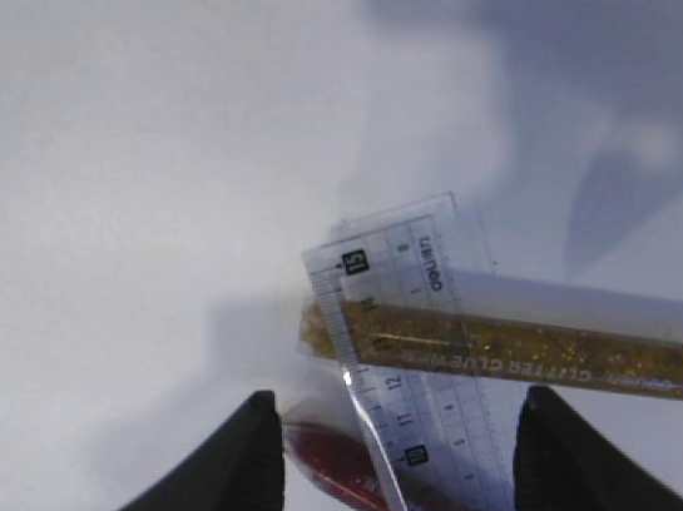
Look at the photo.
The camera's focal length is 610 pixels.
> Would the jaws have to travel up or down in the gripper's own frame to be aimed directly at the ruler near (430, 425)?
down
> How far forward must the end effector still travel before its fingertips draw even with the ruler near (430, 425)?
around 0.03 m
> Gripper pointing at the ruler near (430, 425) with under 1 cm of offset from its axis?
no
